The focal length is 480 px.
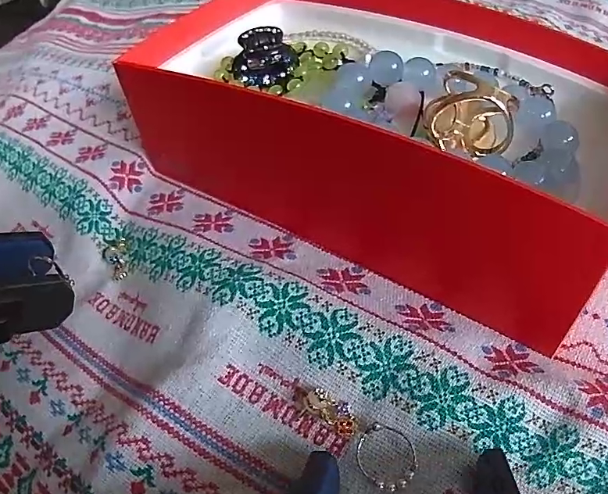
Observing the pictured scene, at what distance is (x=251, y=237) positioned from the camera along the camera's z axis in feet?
0.56

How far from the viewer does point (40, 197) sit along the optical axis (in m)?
0.20

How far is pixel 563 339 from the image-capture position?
12.0cm

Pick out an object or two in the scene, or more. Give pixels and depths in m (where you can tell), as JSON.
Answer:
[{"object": "silver ring", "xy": [388, 457]}, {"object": "gold charm", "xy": [325, 402], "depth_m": 0.126}]

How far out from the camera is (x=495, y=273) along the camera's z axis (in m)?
0.12

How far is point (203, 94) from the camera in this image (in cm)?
15.0

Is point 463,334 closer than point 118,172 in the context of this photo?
Yes

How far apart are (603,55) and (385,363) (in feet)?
0.44

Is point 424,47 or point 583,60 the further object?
point 424,47

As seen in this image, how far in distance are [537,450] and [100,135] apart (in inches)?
8.92

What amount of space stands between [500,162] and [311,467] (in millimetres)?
99

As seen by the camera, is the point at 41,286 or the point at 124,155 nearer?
the point at 41,286

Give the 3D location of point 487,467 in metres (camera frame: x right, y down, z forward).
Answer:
(0.041, 0.050, 0.095)

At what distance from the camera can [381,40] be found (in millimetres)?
186

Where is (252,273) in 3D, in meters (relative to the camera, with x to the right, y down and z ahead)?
(-0.016, 0.008, 0.153)

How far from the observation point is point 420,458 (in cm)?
11.2

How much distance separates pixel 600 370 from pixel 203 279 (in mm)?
129

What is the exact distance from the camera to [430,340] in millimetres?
130
